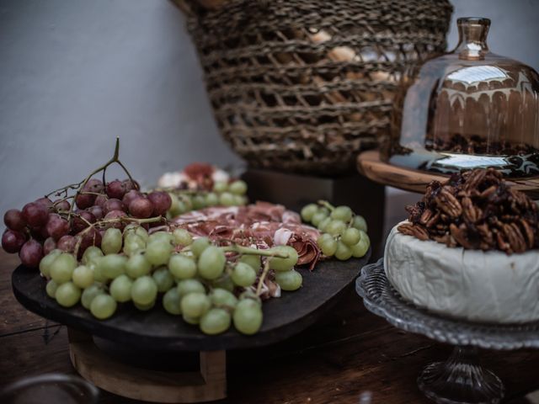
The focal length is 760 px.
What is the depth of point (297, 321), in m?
0.54
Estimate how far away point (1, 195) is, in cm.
89.8
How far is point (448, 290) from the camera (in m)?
0.53
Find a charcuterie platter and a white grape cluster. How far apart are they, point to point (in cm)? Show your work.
Charcuterie platter: at (184, 333), depth ~ 51.9 cm
White grape cluster: at (171, 277), depth ~ 54.7 cm
Offset across the image ~ 3.8 cm
Depth offset = 54.7 - 51.9 = 2.8 cm
Distance = sqrt(offset across the image**2 + depth offset**2) = sqrt(3.8**2 + 2.8**2) = 4.7 cm
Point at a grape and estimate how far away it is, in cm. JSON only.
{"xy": [248, 316], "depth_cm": 51.2}
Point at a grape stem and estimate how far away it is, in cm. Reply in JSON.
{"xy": [263, 278], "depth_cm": 54.6}
